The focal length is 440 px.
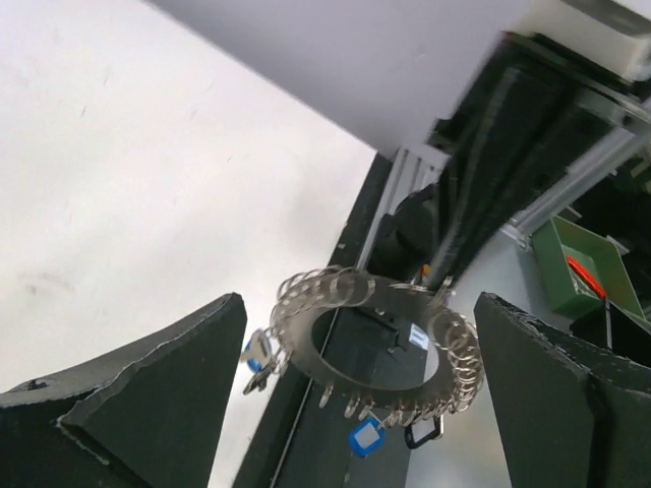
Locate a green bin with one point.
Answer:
(581, 266)

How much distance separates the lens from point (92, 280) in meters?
0.43

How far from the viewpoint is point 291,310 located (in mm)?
274

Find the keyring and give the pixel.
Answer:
(316, 297)

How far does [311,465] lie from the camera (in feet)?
1.37

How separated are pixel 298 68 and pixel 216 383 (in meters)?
0.73

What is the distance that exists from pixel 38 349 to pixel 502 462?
1.656ft

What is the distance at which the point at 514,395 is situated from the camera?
0.11 metres

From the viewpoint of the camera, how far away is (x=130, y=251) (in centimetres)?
47.0

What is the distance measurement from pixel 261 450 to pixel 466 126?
1.091 feet

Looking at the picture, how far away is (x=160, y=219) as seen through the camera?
0.51 meters

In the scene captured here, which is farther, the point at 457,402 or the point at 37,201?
the point at 37,201

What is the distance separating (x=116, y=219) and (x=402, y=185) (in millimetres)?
447

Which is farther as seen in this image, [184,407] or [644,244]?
[644,244]

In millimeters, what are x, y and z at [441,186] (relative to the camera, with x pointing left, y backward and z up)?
(-71, -265, 35)

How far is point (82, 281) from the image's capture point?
0.43 m

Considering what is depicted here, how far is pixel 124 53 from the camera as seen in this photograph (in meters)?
0.64

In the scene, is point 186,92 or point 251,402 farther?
point 186,92

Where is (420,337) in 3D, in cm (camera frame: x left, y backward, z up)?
(-12.6, -57.1, -12.2)
